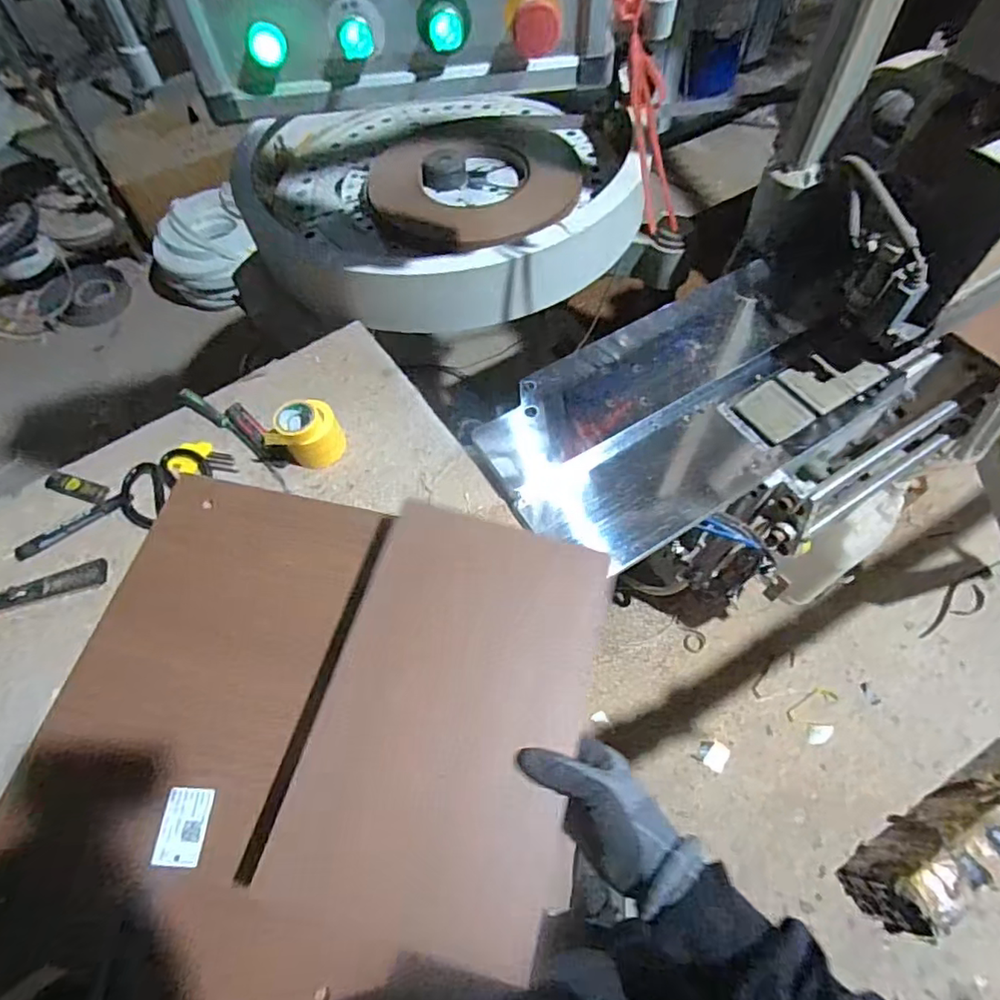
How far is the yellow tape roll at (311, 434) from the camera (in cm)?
69.7
